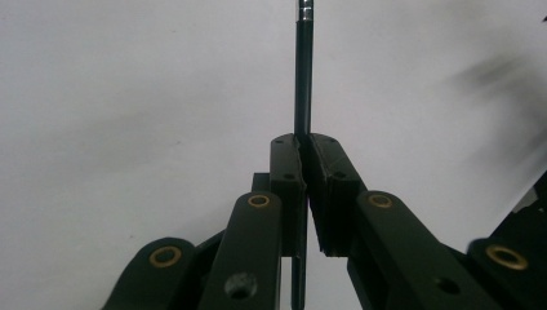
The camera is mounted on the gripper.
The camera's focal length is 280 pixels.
between the rod located at (x=303, y=78) and the spot at pixel (x=285, y=94) which is further from camera
The spot at pixel (x=285, y=94).
Can you tell me whether the spot at pixel (x=143, y=56) or the spot at pixel (x=476, y=189) is closer to the camera?
The spot at pixel (x=143, y=56).
Tell which is farther away: the spot at pixel (x=61, y=273) or the spot at pixel (x=520, y=208).
The spot at pixel (x=520, y=208).
Is the spot at pixel (x=434, y=62) less than 50cm away from where the picture was taken? Write 1 for yes and 0 for no.
1
What's the distance from my viewpoint to the spot at pixel (x=163, y=36)?
16cm.
